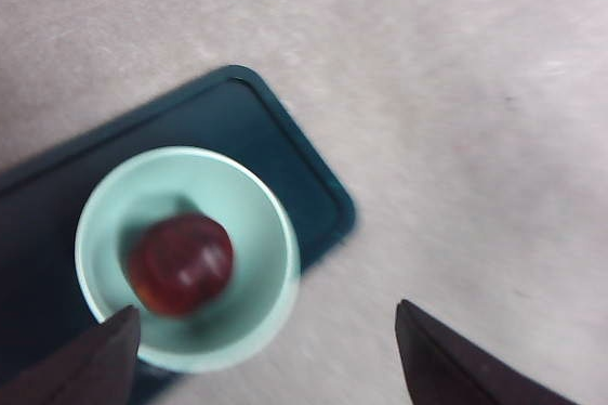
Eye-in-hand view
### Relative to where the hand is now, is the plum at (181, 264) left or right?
Left

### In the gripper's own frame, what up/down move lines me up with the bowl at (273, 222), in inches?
Down 2.0 inches

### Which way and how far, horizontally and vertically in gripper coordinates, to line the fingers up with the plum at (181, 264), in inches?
Left 2.1 inches and down 2.6 inches

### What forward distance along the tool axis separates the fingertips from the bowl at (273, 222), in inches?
6.9 inches

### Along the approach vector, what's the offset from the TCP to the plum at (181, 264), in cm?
15.0 centimeters

